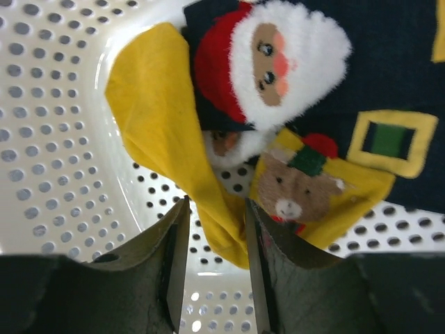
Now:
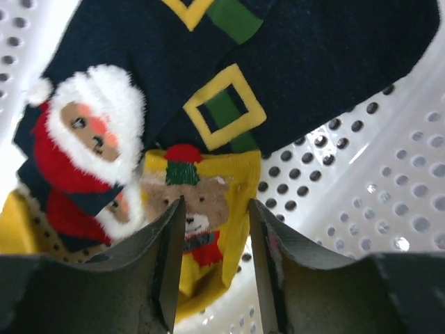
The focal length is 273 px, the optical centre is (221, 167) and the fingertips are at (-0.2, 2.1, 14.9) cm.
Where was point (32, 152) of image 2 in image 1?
[202, 35]
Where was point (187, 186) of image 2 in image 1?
[303, 174]
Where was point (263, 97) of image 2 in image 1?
[431, 162]
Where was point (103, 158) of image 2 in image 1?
[260, 95]
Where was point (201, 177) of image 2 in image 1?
[323, 172]
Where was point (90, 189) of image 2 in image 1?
[225, 109]
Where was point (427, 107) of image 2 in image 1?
out of view
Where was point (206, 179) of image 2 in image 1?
[326, 176]
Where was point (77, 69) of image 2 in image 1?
[304, 2]
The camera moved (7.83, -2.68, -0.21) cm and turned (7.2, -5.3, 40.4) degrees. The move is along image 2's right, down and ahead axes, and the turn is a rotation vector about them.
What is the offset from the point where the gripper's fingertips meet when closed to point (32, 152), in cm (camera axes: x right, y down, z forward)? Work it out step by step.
Match in image 1: (202, 35)
Lens distortion: small
Without the rotation = (202, 35) rotated by (-7.2, 5.3, -40.4) degrees = (161, 106)
Shift in x = 161 - 32 = 129 px
Pixels from centre = 161 - 221 = -60 px
Depth = (focal length * move right - pixels from centre * move ahead) / shift = (273 * 7.83 - (-60) * (-0.21)) / 129 = (2137.59 - 12.6) / 129 = 2124.99 / 129 = 16.5 cm
Right of the camera ~ -11.6 cm
Down from the camera ~ -1.0 cm
From the fingertips = (right, down, depth) - fingertips = (-11.6, -1.0, 16.5) - (-0.2, 2.1, 14.9) = (-11.4, -3.1, 1.6) cm
Is that point where the fingertips would close? no
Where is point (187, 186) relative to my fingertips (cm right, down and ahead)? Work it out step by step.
Match in image 1: (303, 174)
Lens distortion: small
Without the rotation = (303, 174) rotated by (-7.2, 5.3, -40.4) degrees = (325, 141)
Shift in x = 325 - 187 = 138 px
Pixels from centre = 325 - 221 = 104 px
Depth = (focal length * move right - pixels from centre * move ahead) / shift = (273 * 7.83 - 104 * (-0.21)) / 138 = (2137.59 - (-21.84)) / 138 = 2159.43 / 138 = 15.6 cm
Right of the camera = (x - centre x) * depth / focal length = (187 - 221) * 15.6 / 273 = -1.9 cm
Down from the camera = (y - centre y) * depth / focal length = (186 - 167) * 15.6 / 273 = 1.1 cm
From the fingertips = (right, down, depth) - fingertips = (-1.9, 1.1, 15.6) - (-0.2, 2.1, 14.9) = (-1.7, -1.0, 0.7) cm
Is that point where the fingertips would close? maybe
